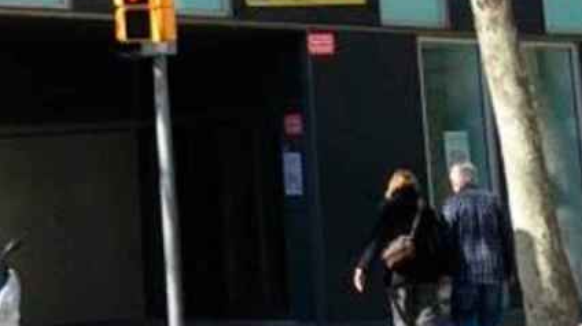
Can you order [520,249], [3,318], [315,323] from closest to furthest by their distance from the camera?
[3,318]
[520,249]
[315,323]

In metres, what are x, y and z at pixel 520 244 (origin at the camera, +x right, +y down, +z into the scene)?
(2.09, 0.74, 12.33)

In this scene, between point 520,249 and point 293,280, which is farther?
point 293,280

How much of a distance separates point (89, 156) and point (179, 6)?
3.64 meters

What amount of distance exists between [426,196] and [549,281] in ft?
14.0

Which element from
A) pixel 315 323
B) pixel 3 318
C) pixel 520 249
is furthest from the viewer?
pixel 315 323

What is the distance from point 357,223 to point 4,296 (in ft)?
21.2

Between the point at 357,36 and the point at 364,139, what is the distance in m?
1.25

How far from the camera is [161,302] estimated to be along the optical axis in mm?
17676

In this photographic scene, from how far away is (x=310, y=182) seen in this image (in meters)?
15.7

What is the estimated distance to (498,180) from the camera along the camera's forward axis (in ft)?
56.1

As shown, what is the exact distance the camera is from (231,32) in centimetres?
1565

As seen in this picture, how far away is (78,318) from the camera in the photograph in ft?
56.9

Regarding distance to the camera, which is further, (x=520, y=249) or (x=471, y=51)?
(x=471, y=51)

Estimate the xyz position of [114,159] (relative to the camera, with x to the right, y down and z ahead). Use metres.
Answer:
(-2.39, -0.05, 17.92)

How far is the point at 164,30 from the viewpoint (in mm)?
10741

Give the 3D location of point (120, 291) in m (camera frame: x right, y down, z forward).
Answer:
(-2.29, 1.72, 17.77)

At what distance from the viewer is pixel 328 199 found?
51.3 ft

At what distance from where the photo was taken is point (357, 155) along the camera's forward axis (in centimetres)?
1597

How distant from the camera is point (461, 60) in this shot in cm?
1724

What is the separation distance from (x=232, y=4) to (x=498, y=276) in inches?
219

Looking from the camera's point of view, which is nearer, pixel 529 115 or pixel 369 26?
pixel 529 115

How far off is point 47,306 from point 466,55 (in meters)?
6.31
